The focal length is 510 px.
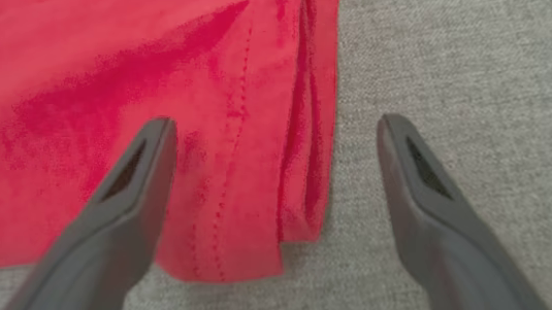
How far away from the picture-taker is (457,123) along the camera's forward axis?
0.122 metres

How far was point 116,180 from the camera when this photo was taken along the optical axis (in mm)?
94

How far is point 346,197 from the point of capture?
122mm

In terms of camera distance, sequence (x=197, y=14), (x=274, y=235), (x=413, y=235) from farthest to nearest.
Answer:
(x=197, y=14) > (x=274, y=235) > (x=413, y=235)

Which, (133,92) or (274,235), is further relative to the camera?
(133,92)

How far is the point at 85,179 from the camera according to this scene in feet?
0.463

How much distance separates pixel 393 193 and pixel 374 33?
5.9 cm

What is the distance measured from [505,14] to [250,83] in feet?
0.227

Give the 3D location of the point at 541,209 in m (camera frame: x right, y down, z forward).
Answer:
(0.059, 0.012, 0.111)

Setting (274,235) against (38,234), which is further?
(38,234)

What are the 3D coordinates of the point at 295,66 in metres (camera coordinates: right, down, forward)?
(0.005, -0.023, 0.128)

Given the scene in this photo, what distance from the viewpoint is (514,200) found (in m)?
0.113

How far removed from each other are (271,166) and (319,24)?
1.77 inches

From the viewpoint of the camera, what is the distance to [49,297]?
7.3 cm

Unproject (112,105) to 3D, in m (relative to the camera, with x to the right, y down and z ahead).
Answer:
(-0.046, -0.014, 0.144)

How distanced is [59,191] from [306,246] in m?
0.071

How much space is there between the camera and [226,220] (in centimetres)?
12.1

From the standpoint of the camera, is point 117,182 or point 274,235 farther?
point 274,235

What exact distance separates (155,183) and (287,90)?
45 millimetres

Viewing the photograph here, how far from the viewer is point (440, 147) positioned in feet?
0.396

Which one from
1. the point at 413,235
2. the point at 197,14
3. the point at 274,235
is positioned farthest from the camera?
the point at 197,14

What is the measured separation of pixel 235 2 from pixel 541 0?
3.21 inches

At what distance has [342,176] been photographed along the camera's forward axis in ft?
0.408
